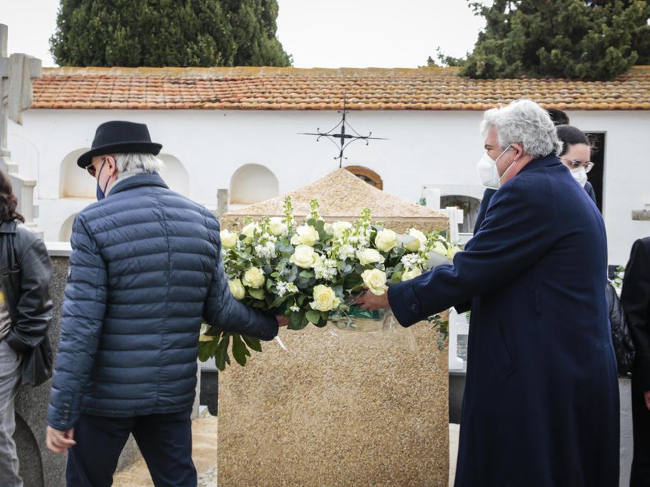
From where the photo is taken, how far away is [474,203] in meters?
17.8

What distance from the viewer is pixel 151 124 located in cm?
1958

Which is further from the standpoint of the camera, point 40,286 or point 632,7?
point 632,7

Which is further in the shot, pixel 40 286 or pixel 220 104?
pixel 220 104

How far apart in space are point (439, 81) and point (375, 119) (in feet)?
7.88

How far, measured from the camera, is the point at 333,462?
14.1ft

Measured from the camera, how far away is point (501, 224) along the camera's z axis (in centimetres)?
279

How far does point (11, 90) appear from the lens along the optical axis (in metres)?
9.06

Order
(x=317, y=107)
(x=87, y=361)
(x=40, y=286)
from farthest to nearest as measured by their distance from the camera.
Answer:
(x=317, y=107), (x=40, y=286), (x=87, y=361)

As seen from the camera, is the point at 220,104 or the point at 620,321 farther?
the point at 220,104

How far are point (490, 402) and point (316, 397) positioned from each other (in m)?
1.66

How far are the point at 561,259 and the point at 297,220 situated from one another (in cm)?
182

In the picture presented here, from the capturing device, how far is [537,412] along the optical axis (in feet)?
8.83

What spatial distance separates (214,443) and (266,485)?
1.15 metres

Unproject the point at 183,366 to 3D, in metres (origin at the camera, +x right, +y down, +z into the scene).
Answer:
(-0.55, 0.47, 2.95)

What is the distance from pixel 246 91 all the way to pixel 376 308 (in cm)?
1712

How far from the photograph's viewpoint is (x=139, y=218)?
287 cm

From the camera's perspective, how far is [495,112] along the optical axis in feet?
9.85

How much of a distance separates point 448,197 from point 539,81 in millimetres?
4778

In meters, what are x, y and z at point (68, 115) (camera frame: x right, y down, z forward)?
(-6.66, -3.34, 19.66)

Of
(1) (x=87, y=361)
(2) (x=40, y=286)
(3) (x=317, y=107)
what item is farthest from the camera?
(3) (x=317, y=107)

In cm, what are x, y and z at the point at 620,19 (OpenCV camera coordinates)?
(762, -579, 2031)

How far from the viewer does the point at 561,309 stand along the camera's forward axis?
2.71m
